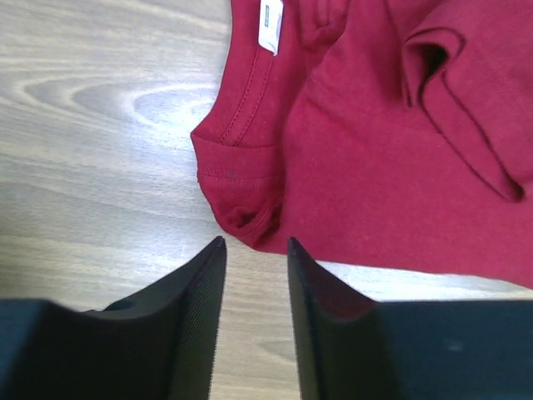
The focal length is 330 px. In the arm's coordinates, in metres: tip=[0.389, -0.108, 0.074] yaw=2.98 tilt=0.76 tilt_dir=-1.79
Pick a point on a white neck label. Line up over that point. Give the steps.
White neck label: at (271, 25)
Spot straight below the gripper: (253, 226)
Gap right in the picture ≈ 0.009 m
Gap up in the picture ≈ 0.110 m
Picture right, in the arm's axes = (cos(yaw), sin(yaw)) = (cos(2.98), sin(2.98)) = (-0.987, 0.161)
Picture up, in the arm's axes = (-sin(yaw), cos(yaw)) = (-0.161, -0.987)
Move = gap right · picture right + gap up · picture up = 0.009 · (-0.987, 0.161) + 0.110 · (-0.161, -0.987) = (-0.027, -0.107) m
Target = tip + move = (0.389, -0.108) + (-0.027, -0.107) = (0.362, -0.215) m
Distance to move = √((-0.027)² + (-0.107)²) = 0.110 m
Lined up to begin with (within 0.02 m)? 0.110 ≥ 0.02, so no
